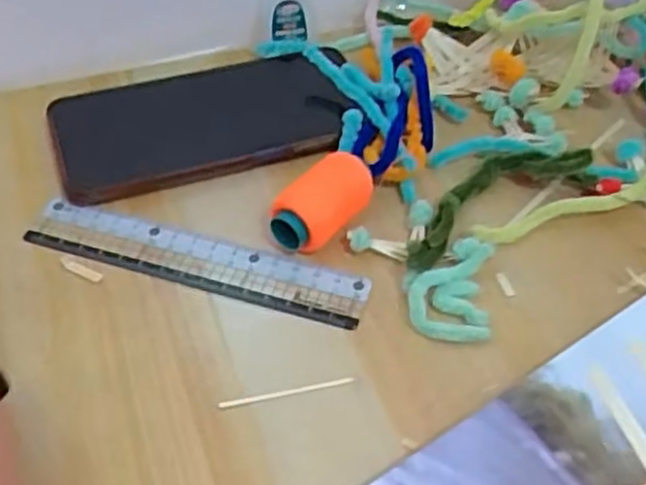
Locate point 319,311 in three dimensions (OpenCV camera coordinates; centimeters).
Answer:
(-0.2, 3.0, 33.3)

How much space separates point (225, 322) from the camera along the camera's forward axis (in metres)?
0.330

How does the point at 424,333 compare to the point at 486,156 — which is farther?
the point at 486,156

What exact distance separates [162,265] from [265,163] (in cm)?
8.1

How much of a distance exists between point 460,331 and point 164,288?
131mm

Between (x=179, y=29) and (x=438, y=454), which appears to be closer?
(x=438, y=454)

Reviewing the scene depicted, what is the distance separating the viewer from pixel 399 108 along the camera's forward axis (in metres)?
0.402

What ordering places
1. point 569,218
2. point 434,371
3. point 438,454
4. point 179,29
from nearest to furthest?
point 438,454 → point 434,371 → point 569,218 → point 179,29

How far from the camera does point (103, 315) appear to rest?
33.4 centimetres

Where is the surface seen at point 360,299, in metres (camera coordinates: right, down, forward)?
(0.017, 0.025, 0.337)

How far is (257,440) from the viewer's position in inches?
11.57

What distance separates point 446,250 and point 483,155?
0.073m

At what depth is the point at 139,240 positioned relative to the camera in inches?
14.05

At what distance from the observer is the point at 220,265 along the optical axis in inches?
13.69

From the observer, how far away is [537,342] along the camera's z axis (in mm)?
326

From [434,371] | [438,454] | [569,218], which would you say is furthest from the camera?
[569,218]

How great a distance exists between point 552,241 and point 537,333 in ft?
0.174

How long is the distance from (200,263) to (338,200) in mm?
69

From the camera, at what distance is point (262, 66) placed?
0.437 metres

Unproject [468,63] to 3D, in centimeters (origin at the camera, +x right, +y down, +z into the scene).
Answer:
(8.6, -10.6, 45.3)

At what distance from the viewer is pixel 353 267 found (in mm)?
350

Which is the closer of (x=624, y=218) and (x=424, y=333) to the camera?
(x=424, y=333)

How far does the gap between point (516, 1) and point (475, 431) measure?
0.271 meters
